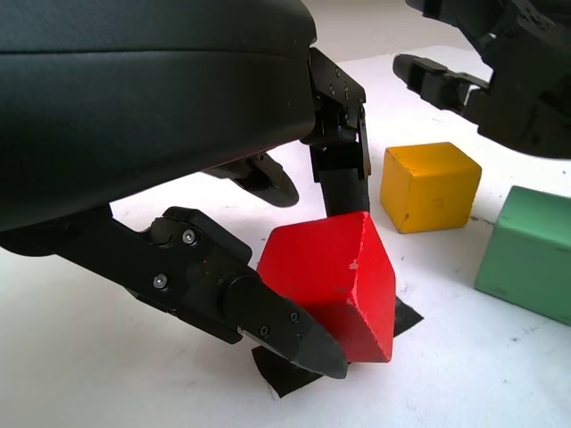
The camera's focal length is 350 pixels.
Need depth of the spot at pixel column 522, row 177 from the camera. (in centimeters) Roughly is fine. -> 29 centimeters
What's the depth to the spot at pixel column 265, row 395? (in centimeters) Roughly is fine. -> 16 centimeters
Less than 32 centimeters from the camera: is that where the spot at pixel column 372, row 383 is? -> Yes
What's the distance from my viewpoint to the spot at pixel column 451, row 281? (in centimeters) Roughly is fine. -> 21 centimeters
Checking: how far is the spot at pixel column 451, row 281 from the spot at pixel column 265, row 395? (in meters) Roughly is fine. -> 0.12 meters
